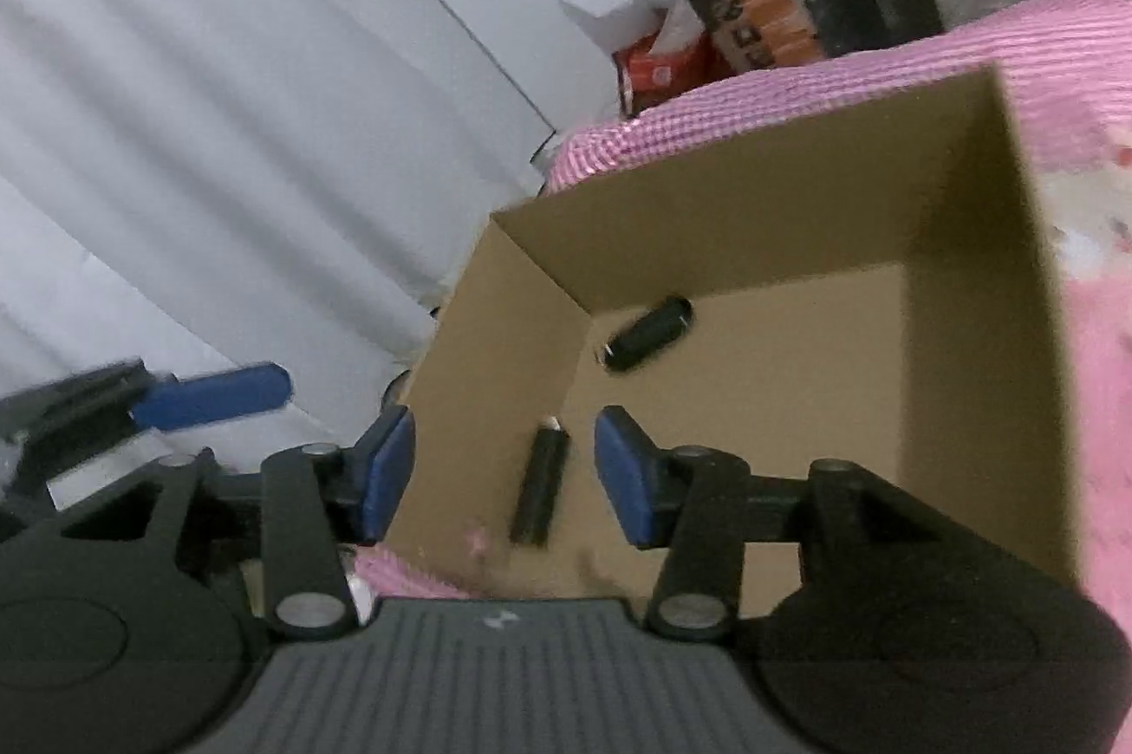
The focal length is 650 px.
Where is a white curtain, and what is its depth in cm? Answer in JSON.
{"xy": [104, 87], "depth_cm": 100.6}
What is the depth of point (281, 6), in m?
1.23
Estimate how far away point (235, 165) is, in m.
1.18
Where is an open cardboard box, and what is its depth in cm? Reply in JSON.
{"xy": [763, 173], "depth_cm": 30.0}
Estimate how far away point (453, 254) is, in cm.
149.0
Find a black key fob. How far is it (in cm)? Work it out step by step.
Pixel: (647, 334)
Opposite edges: (603, 366), (692, 306)
Apparent size = √((692 − 603)² + (366 − 306)²) = 107 px
True size ≈ 6.9 cm
Depth = focal length × true size ÷ apparent size = 650 × 6.9 ÷ 107 = 41.9 cm
